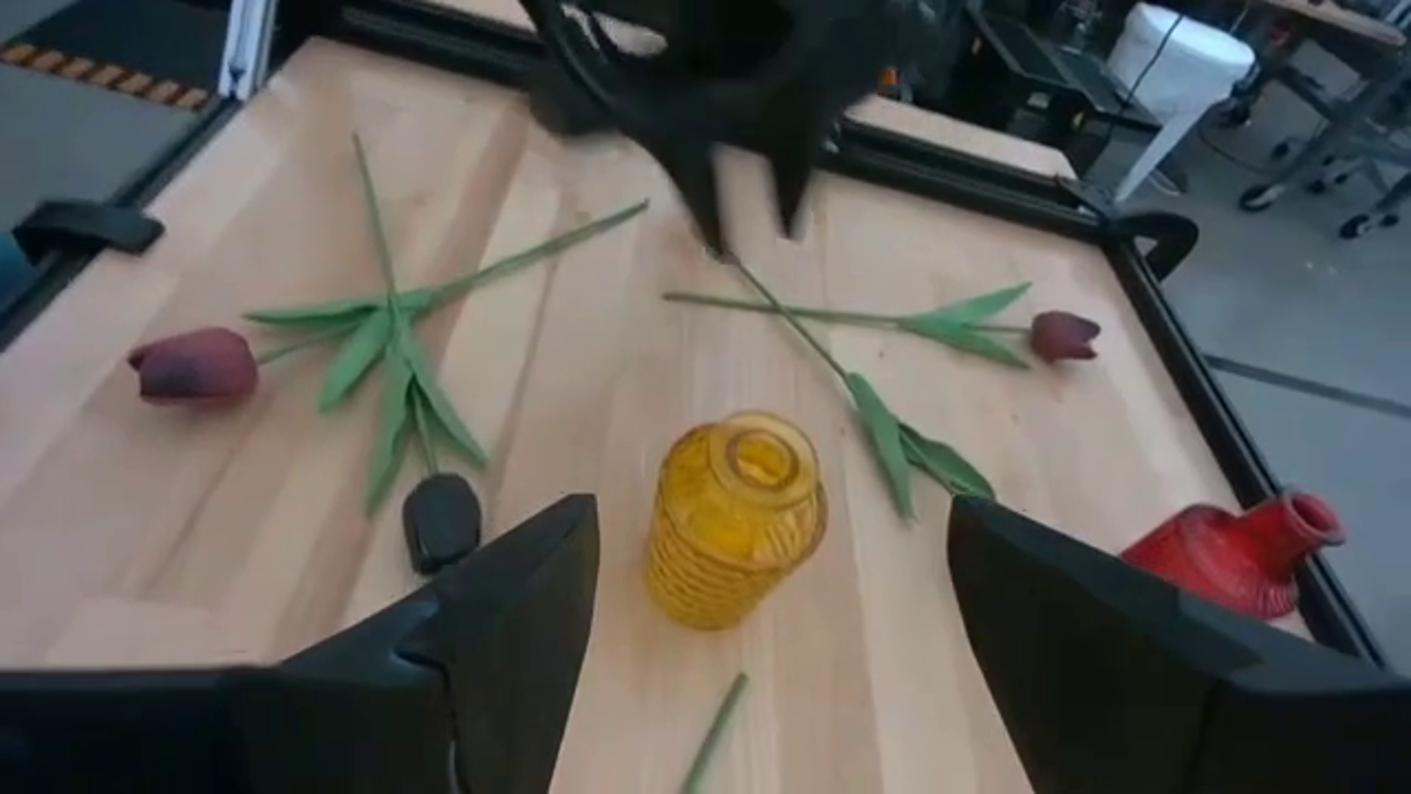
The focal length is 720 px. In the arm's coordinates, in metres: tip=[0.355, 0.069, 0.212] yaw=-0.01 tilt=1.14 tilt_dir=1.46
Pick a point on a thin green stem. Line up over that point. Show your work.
Thin green stem: at (717, 728)
Where the gripper would land: below the picture
Error right in the picture ~ 0.042 m
Error up in the picture ~ 0.046 m
Picture right, in the arm's axes = (cos(yaw), sin(yaw)) = (cos(-0.01), sin(-0.01)) = (1.000, -0.010)
Picture up, in the arm's axes = (-sin(yaw), cos(yaw)) = (0.010, 1.000)
Move = error right * picture right + error up * picture up = 0.042 * (1.000, -0.010) + 0.046 * (0.010, 1.000) = (0.042, 0.046) m
Goal = tip + move = (0.355, 0.069) + (0.042, 0.046) = (0.397, 0.115) m
Distance to move = sqrt(0.042**2 + 0.046**2) = 0.062 m
Lined up before moving (within 0.02 m)? 0.062 >= 0.02, so no
